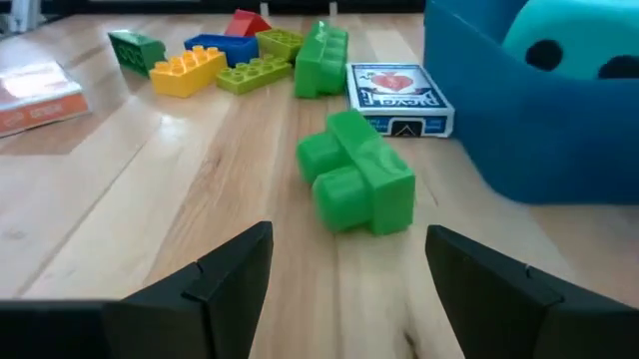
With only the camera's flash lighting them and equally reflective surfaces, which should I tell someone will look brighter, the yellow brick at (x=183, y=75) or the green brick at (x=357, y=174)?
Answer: the green brick
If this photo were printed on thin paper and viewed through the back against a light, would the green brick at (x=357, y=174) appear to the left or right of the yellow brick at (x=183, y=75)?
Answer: left
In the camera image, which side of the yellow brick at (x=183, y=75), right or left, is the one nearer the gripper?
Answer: right
